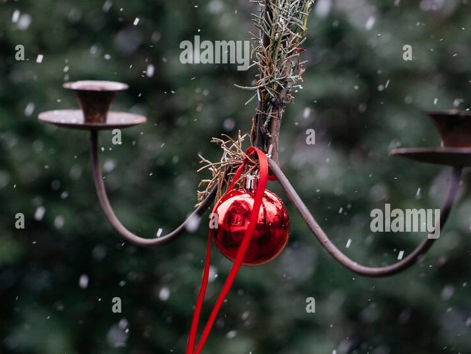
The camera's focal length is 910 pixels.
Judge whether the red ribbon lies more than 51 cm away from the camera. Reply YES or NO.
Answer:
YES.
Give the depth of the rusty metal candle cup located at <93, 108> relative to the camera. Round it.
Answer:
69 cm.
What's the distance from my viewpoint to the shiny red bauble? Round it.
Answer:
74 cm.
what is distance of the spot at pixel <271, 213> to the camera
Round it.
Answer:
75 cm.
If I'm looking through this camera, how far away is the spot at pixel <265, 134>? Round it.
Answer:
76 cm.
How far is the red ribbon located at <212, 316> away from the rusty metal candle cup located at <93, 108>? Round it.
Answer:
19 cm.
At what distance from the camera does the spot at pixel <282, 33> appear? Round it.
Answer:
75 cm.
